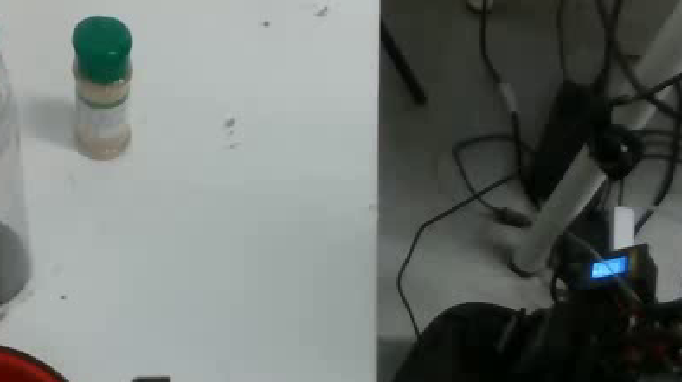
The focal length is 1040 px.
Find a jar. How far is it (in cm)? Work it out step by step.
Location: (101, 38)
Endpoints: (77, 88), (128, 88)
Apparent span = 128 - 77 = 51 px
Actual span ≈ 3.2 cm
Distance = focal length × actual span / apparent span = 1040 × 3.2 / 51 = 65.3 cm
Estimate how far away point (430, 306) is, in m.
1.341
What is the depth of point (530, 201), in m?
1.427
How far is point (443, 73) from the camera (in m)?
1.518
